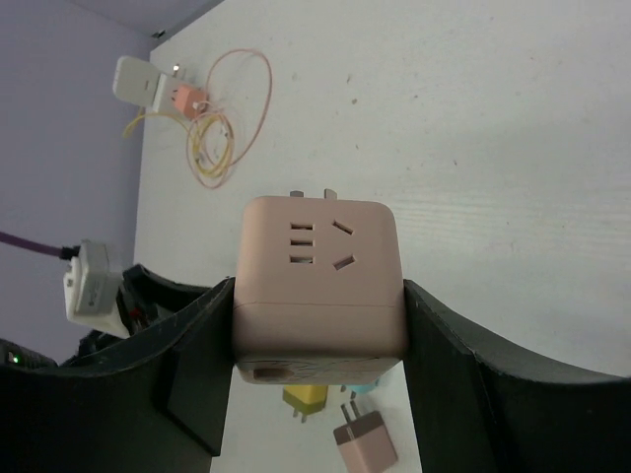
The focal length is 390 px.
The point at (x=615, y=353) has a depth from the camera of 23.0 centimeters.
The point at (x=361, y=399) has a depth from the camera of 36.2 centimeters.
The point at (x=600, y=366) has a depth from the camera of 23.5 centimeters.
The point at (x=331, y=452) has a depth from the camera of 38.3 centimeters.
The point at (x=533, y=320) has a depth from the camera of 26.2 centimeters.
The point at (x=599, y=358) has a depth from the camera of 23.5 centimeters.
